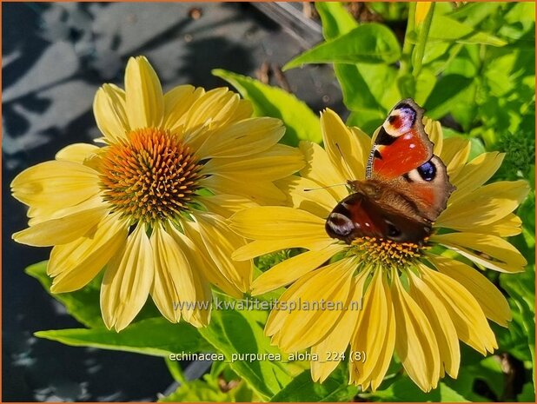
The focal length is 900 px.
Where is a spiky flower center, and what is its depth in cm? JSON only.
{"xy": [149, 175], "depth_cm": 33.1}
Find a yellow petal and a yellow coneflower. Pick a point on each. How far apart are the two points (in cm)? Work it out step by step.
Yellow petal: at (374, 335), depth: about 30.1 cm
Yellow coneflower: at (387, 269), depth: about 32.5 cm
Difference across the image: about 2.2 cm
Depth difference = 32.5 - 30.1 = 2.4 cm
Total distance = sqrt(difference across the image^2 + depth difference^2) = sqrt(2.2^2 + 2.4^2) = 3.3 cm
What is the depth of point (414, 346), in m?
0.30
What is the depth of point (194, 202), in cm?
33.2
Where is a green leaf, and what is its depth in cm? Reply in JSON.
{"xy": [135, 338], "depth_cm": 34.7}
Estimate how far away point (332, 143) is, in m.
0.32
